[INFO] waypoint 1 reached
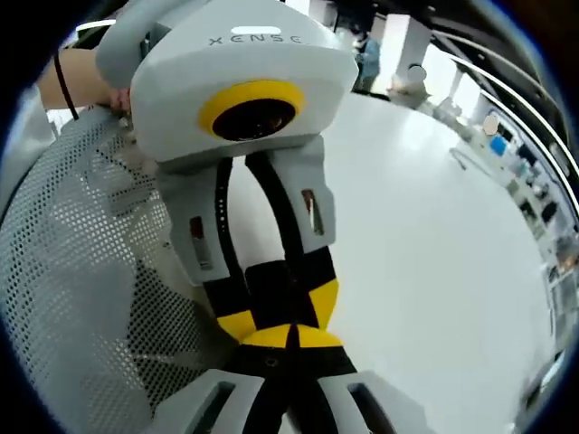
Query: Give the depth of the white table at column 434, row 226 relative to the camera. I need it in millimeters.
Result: Roughly 214 millimeters.
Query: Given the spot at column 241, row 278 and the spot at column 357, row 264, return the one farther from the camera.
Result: The spot at column 357, row 264.
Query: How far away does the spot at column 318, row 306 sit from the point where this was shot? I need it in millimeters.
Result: Roughly 109 millimeters.
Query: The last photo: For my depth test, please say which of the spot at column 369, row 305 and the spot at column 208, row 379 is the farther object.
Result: The spot at column 369, row 305.
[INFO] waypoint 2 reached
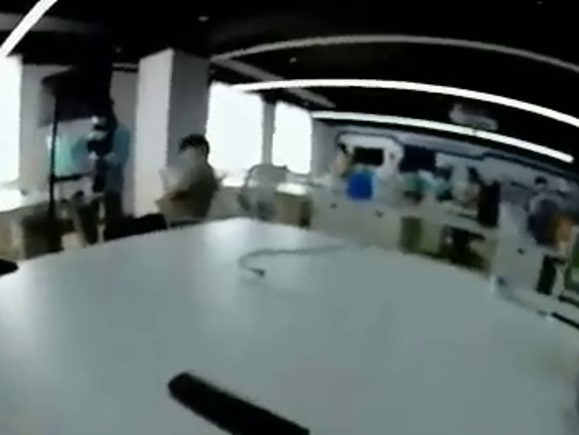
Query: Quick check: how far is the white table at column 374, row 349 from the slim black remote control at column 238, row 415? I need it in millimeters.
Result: Roughly 238 millimeters.
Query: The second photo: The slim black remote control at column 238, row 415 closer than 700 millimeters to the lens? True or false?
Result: True.
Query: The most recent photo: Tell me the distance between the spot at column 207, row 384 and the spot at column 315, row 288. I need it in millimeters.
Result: Roughly 375 millimeters.
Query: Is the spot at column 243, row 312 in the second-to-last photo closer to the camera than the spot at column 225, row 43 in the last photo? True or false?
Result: True.
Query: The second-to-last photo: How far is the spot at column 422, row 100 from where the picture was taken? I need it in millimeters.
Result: Roughly 1333 millimeters.
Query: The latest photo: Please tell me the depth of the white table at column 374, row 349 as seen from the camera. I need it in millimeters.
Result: Roughly 443 millimeters.
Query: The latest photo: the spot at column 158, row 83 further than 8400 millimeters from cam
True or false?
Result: False.
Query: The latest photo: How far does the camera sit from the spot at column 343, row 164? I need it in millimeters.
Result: Roughly 4702 millimeters.
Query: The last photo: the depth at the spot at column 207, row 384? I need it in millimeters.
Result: Roughly 307 millimeters.
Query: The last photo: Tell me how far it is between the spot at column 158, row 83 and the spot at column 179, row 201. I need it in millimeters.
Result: Roughly 1927 millimeters.
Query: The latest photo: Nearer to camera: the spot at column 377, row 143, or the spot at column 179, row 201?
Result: The spot at column 179, row 201.
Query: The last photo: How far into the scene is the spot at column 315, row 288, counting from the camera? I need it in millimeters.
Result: Roughly 658 millimeters.
